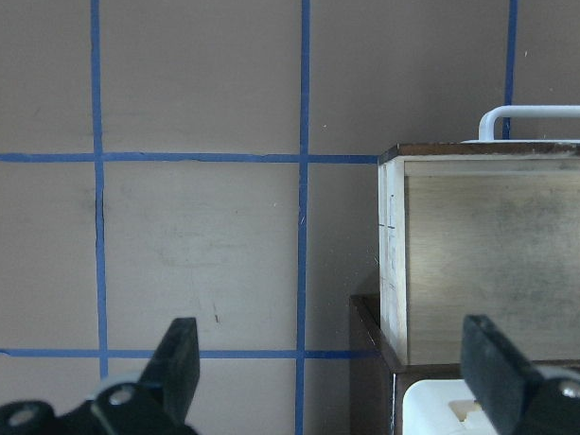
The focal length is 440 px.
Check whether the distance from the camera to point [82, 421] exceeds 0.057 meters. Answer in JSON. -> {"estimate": true}
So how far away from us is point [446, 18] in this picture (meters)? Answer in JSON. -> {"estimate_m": 0.499}
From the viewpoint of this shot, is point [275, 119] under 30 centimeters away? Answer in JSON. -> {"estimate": false}
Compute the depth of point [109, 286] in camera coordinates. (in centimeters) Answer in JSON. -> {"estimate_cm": 52.4}
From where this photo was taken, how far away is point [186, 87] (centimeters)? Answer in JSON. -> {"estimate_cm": 50.4}
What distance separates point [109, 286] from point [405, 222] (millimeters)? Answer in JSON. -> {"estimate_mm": 349}
